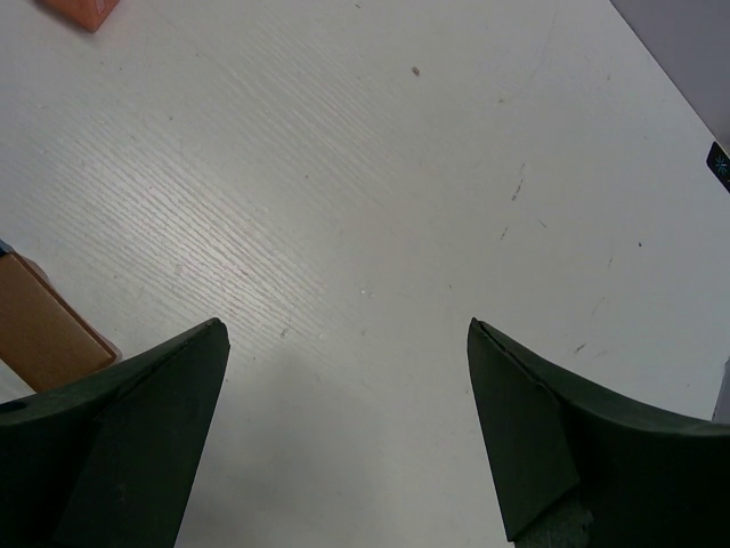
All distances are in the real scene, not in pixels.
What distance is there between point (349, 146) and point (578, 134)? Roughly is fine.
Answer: 207 millimeters
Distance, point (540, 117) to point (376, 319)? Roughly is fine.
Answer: 213 millimeters
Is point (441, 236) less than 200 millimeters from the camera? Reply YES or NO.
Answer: NO
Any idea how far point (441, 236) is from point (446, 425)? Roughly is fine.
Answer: 121 millimeters
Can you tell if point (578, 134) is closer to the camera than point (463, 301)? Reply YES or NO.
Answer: NO
